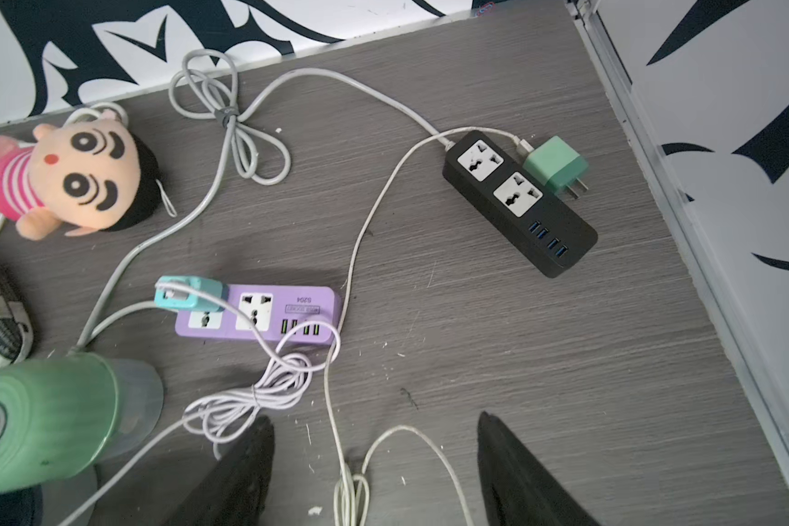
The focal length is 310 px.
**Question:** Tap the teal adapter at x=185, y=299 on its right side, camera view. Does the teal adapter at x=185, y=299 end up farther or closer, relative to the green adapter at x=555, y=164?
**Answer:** Farther.

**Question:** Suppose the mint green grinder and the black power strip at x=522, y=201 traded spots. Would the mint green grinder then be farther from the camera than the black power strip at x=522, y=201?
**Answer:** Yes.

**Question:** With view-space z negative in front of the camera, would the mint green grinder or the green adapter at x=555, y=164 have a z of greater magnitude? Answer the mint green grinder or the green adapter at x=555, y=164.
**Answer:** The green adapter.

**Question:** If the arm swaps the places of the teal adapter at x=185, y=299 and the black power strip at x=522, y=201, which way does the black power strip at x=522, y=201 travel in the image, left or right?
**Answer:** Left.

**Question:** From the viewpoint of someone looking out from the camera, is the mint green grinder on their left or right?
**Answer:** Left.

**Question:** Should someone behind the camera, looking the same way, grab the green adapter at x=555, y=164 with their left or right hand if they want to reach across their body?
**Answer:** Left.

